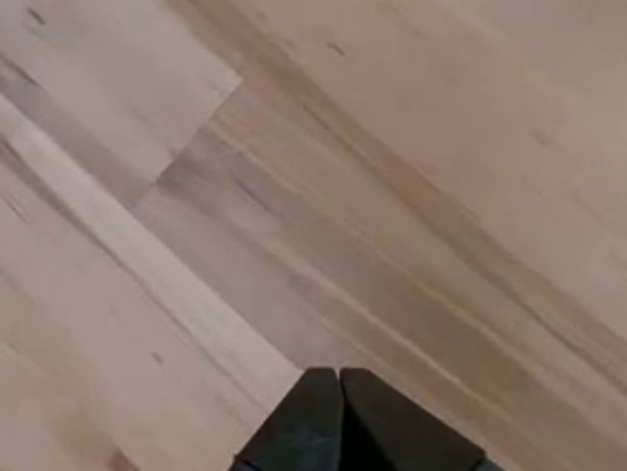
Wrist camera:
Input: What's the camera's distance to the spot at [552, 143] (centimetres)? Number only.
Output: 17.0
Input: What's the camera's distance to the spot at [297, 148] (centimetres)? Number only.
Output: 17.7
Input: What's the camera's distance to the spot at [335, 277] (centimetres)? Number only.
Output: 17.1
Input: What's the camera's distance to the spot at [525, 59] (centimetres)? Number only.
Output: 17.4
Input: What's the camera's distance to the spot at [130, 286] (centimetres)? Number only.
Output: 17.7
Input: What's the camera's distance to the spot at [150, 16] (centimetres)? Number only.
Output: 18.8
